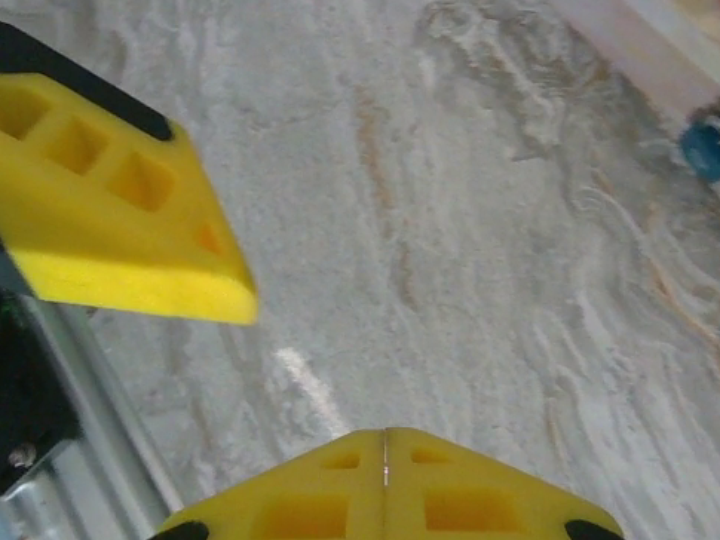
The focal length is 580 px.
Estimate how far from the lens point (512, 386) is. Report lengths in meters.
0.271 m
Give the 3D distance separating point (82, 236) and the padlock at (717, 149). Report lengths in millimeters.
216 mm
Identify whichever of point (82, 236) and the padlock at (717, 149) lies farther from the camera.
the padlock at (717, 149)
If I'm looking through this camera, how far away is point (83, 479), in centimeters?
35.4 cm
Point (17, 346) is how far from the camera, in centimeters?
37.1 cm
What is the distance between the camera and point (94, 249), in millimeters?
111 mm
